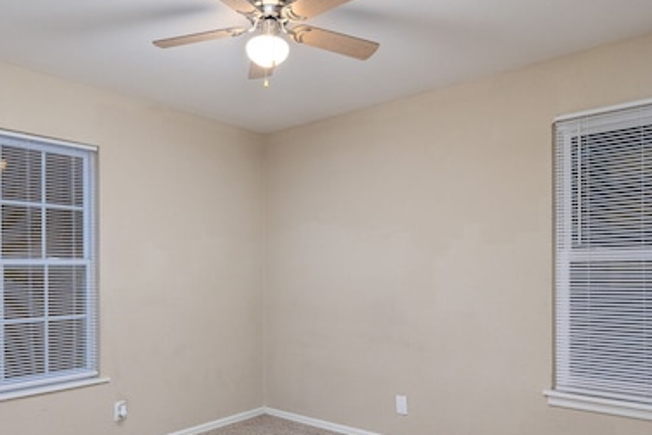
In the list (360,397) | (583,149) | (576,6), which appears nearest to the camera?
(576,6)

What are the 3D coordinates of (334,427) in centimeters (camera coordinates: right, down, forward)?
(6, 167, 431)

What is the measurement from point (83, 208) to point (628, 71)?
10.9 ft

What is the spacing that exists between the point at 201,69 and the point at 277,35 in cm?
93

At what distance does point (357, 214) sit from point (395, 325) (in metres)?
0.89

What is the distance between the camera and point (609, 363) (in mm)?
3289

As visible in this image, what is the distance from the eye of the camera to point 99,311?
141 inches

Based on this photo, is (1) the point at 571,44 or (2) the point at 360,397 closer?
(1) the point at 571,44

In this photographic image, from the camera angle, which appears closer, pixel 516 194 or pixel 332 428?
pixel 516 194

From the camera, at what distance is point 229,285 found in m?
4.55

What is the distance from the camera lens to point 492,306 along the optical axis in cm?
368

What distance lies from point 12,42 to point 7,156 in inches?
27.1

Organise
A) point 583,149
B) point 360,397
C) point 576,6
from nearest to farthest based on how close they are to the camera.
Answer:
1. point 576,6
2. point 583,149
3. point 360,397

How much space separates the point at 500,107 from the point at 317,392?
8.19 ft

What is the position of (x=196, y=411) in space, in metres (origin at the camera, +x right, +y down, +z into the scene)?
(-1.02, 1.52, 4.15)

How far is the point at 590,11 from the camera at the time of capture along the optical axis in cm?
295

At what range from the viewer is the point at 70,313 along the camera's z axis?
347cm

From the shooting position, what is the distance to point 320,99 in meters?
4.12

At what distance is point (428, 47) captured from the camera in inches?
130

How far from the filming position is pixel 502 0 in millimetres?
2795

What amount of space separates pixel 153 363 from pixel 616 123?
3.28m

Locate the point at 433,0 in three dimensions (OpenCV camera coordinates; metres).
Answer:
(0.47, -0.98, 2.75)

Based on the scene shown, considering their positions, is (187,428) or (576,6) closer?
(576,6)
